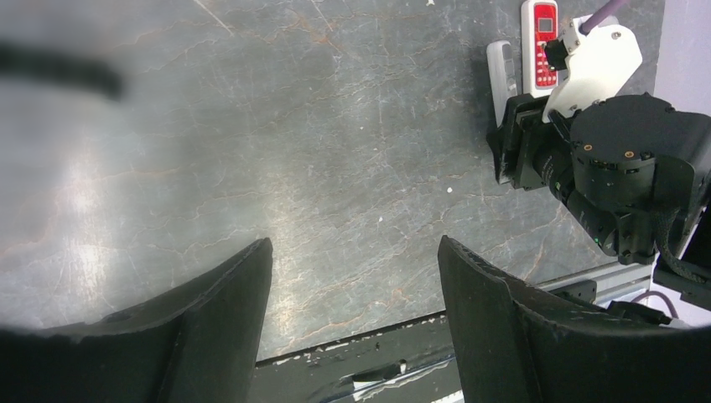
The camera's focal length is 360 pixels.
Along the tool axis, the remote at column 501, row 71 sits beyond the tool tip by 312 mm.
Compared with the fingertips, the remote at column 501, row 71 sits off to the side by 170 mm to the right.
